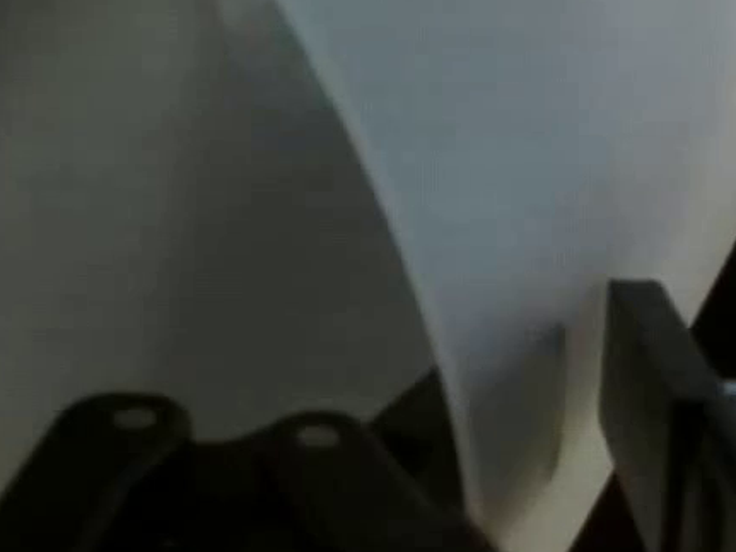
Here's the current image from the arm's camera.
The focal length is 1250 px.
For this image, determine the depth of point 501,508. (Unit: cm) 10.6 cm
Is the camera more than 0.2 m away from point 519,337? No
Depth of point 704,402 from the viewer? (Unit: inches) 5.2 in
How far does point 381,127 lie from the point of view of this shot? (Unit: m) 0.126 m
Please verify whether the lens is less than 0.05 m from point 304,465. No
